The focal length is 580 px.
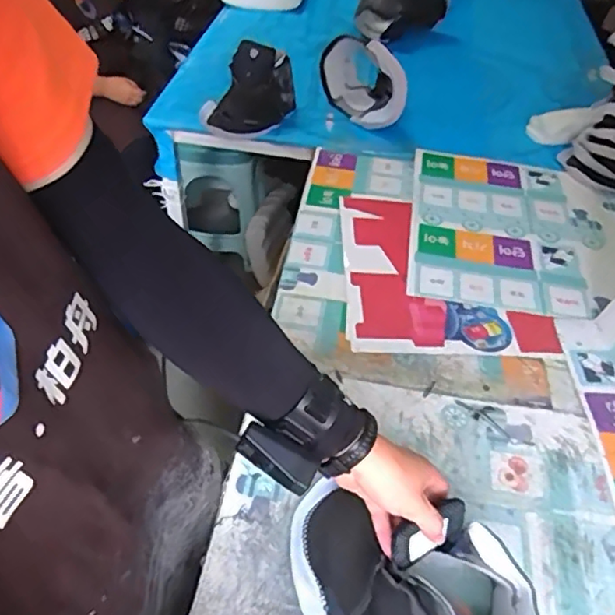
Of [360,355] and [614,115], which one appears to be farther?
[614,115]

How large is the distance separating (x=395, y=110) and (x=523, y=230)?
1.348ft

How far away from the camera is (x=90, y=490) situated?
41.2 centimetres

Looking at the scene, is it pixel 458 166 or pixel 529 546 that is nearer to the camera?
pixel 529 546

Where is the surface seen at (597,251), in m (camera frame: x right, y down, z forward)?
(0.540, -0.105, 1.088)

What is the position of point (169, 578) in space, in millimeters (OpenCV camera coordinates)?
(-153, 300, 649)

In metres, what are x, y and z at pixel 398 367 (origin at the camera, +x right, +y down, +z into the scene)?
(0.141, 0.093, 0.900)

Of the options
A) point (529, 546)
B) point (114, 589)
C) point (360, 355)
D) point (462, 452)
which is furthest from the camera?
point (360, 355)

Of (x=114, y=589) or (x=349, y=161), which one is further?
(x=349, y=161)

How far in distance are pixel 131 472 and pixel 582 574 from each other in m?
0.551

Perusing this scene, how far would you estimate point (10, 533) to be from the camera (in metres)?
0.339

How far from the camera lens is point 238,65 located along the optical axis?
1.335m

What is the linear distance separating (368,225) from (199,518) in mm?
638

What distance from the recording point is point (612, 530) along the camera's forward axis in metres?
0.731

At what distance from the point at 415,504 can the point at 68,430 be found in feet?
1.017

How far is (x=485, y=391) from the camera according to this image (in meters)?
0.884

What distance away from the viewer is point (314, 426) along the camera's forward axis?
506 millimetres

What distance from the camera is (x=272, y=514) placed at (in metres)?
0.723

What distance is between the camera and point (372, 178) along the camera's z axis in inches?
48.93

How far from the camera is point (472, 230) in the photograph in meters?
1.140

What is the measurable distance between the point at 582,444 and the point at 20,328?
2.469 feet

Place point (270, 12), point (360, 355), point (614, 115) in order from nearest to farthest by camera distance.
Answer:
point (360, 355), point (614, 115), point (270, 12)

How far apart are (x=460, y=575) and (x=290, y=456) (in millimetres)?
331
